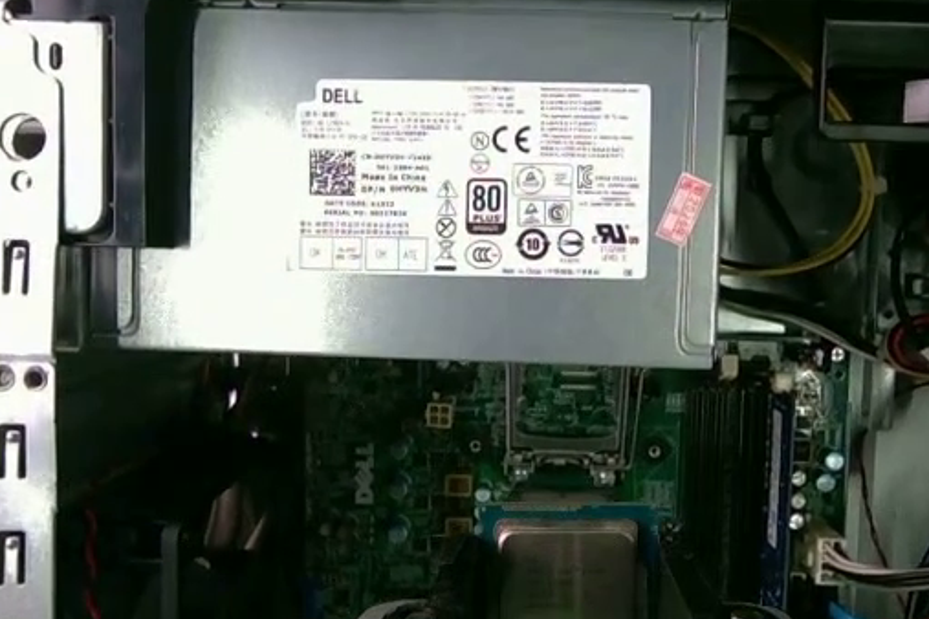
[request] Depth reading at the white printed label at [446, 178]? Reply in plain English.
[reply] Approximately 15.9 centimeters.
[request] How wide does the hand have to open to take the white printed label at [446, 178]? Reply in plain English.
[reply] I'd estimate 4.2 centimeters.
[request] Estimate the physical length of the white printed label at [446, 178] from the picture. Reply in plain English.
[reply] 7.6 centimeters, roughly.
